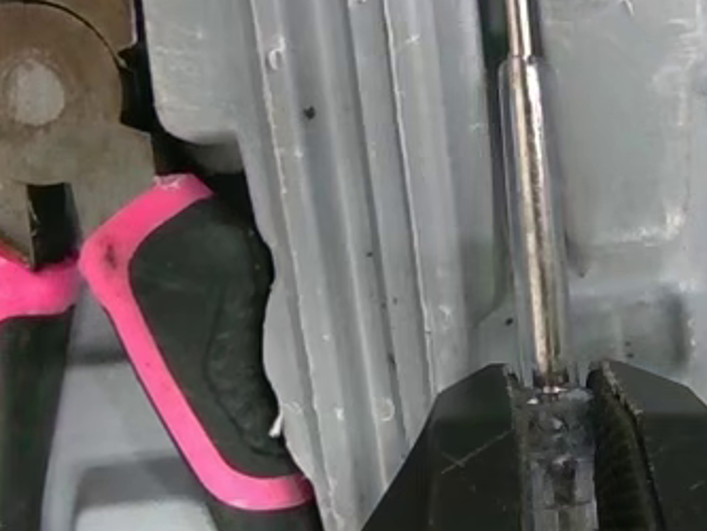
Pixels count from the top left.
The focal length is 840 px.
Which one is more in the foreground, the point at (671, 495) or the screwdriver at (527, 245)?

The point at (671, 495) is closer to the camera.

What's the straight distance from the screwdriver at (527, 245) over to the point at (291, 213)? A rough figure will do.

Estimated: 3 cm.

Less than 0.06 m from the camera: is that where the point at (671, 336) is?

No

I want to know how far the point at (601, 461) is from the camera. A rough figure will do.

Roughly 9 cm from the viewpoint.

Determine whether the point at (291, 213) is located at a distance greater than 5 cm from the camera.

Yes

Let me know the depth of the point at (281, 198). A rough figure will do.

Approximately 10 cm.

